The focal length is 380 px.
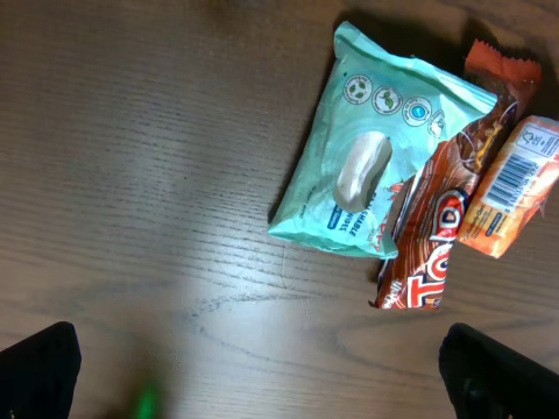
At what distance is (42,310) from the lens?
27.1 centimetres

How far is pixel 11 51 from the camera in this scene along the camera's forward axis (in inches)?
7.46

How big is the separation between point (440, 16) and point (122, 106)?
0.177 meters

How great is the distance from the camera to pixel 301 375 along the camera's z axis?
324 mm

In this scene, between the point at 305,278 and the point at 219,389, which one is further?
the point at 219,389

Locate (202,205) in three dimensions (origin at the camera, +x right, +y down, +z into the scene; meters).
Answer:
(-0.050, -0.003, 0.240)

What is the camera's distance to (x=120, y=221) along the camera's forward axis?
24.1cm

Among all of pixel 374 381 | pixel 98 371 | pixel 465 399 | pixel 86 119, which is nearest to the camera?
pixel 465 399

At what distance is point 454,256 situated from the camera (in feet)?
0.903

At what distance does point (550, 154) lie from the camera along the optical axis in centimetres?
20.6

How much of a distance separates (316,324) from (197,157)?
16.1 centimetres

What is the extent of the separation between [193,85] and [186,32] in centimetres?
2.7

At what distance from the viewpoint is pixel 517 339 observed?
1.053 feet

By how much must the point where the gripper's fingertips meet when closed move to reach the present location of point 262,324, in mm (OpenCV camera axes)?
(-7, 55, 198)

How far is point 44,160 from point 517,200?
27.2cm

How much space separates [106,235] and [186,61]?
12.6cm

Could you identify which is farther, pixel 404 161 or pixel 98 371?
pixel 98 371

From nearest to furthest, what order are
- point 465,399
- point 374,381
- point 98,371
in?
point 465,399 → point 98,371 → point 374,381

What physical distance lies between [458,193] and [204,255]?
0.534ft

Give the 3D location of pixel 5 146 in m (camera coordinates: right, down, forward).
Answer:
(-0.161, -0.037, 0.212)

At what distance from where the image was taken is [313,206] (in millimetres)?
212

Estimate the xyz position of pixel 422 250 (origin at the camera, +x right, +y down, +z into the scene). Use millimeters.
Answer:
(86, 25, 233)

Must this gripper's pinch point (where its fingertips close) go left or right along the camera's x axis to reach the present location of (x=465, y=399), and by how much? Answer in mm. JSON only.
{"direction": "right", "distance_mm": 48}

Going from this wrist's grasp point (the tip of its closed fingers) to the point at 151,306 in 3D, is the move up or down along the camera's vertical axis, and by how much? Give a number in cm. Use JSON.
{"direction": "down", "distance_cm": 3.9}

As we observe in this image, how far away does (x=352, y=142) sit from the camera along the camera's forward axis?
0.193 metres

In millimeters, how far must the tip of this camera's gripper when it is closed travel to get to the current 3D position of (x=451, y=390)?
49

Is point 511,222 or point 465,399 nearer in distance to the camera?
point 465,399
